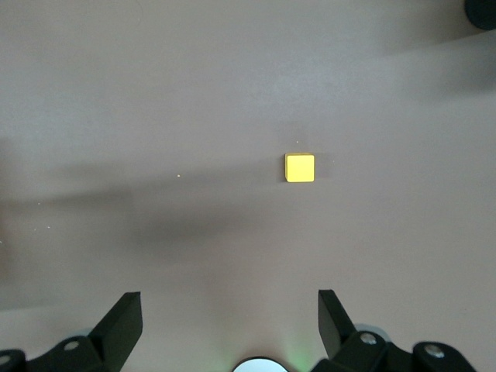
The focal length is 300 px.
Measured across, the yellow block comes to 5.5 cm.
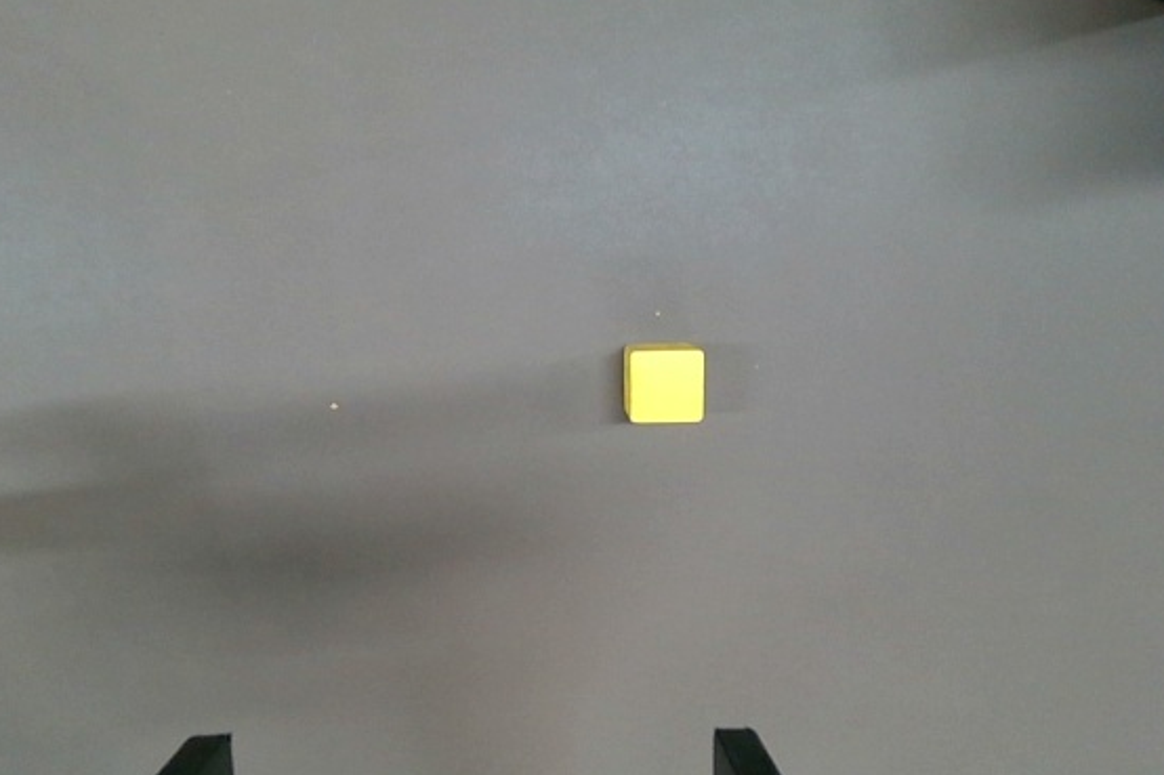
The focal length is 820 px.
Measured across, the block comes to 5.4 cm.
